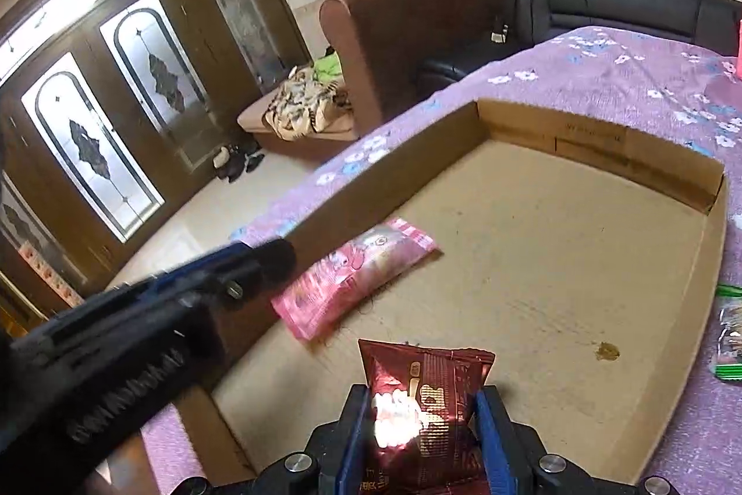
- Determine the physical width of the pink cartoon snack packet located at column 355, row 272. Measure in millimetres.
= 33
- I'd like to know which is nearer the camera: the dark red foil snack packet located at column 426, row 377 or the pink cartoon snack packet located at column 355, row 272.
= dark red foil snack packet
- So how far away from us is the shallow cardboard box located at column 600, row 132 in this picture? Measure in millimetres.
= 208
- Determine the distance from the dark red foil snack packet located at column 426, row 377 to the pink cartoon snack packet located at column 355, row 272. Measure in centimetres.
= 9.5
